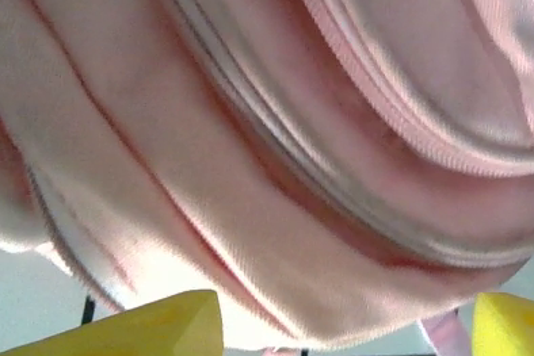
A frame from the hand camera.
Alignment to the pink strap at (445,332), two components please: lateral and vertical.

Right by 6 cm, down by 17 cm

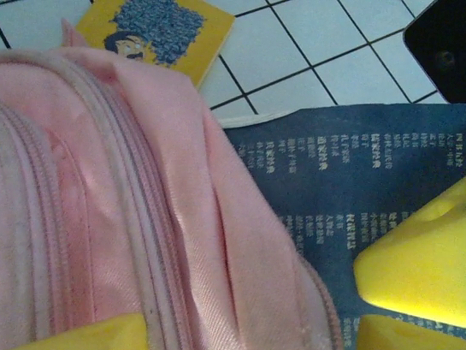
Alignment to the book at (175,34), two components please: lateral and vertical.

Left by 8 cm, up by 8 cm

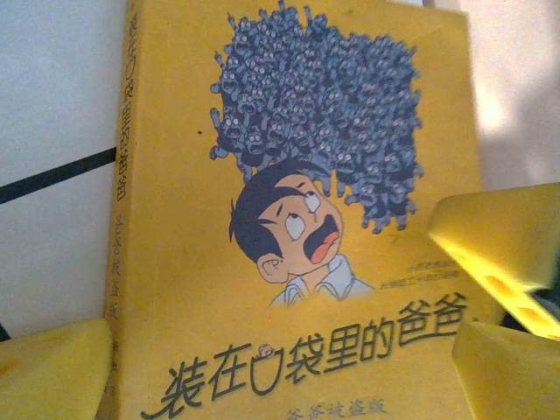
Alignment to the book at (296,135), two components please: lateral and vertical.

Right by 0 cm, up by 4 cm

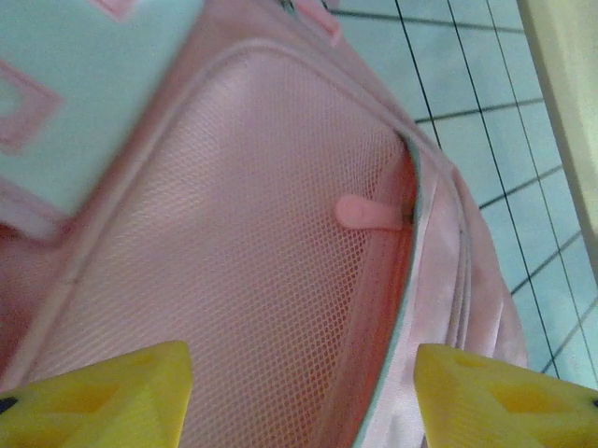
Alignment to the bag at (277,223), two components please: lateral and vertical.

Left by 1 cm, up by 1 cm

